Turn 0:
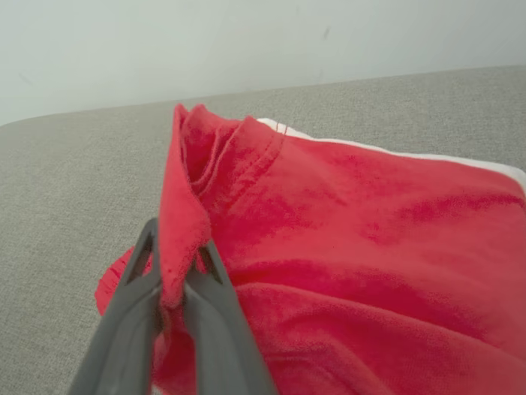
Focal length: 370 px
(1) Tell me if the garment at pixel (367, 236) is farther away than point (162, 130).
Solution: no
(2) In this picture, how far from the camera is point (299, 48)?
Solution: about 54.2 cm
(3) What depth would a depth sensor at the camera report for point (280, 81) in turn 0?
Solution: about 57.6 cm
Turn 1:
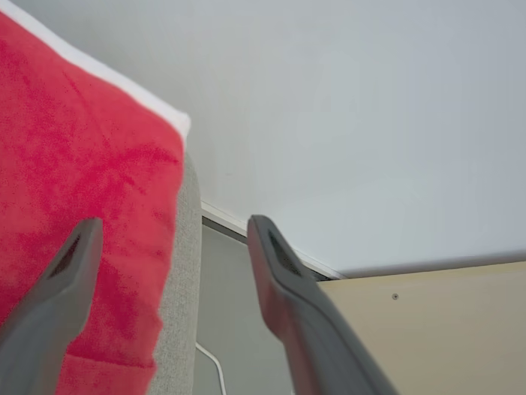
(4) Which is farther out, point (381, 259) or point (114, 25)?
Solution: point (381, 259)
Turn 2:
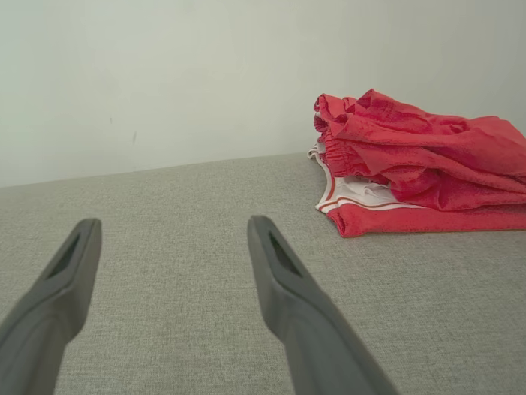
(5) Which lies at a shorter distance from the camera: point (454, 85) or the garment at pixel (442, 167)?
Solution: the garment at pixel (442, 167)
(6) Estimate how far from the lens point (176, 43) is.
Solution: about 56.0 cm
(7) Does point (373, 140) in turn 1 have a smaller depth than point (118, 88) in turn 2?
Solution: yes
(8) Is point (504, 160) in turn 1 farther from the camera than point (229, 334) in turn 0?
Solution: yes
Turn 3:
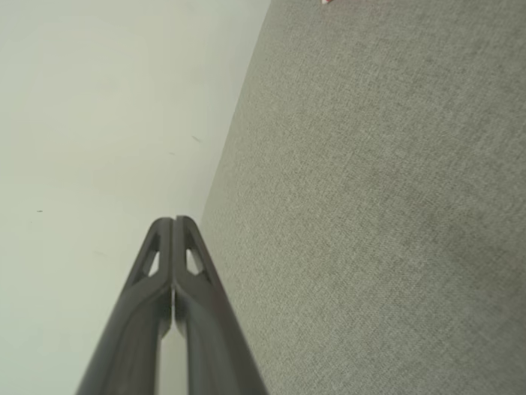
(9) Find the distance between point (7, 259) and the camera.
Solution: about 58.4 cm
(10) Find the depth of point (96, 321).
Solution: about 70.0 cm
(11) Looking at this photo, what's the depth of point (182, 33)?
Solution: about 53.4 cm
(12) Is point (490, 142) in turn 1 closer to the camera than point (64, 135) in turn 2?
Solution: yes
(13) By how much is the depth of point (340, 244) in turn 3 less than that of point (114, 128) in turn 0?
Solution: 20.2 cm
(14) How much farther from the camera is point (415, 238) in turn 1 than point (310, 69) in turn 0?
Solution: 14.5 cm
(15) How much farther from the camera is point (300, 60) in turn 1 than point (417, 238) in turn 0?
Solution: 19.9 cm
